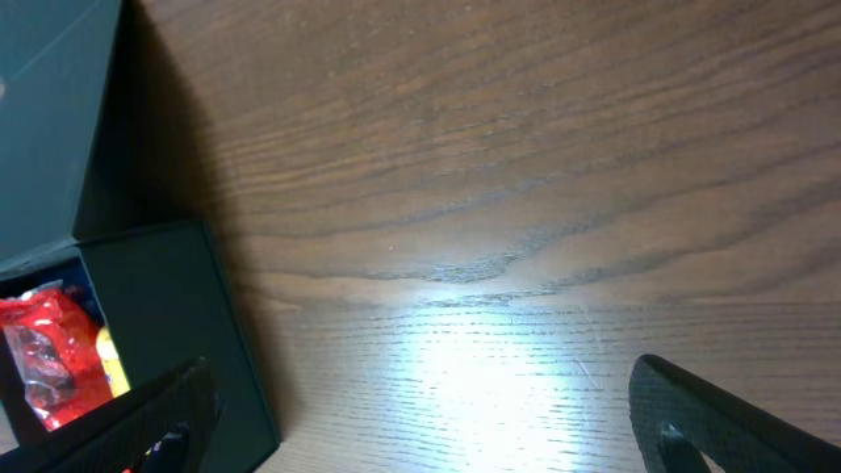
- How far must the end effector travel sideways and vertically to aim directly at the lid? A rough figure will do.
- left 28 cm, then up 8 cm
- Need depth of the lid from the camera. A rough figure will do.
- ~33 cm
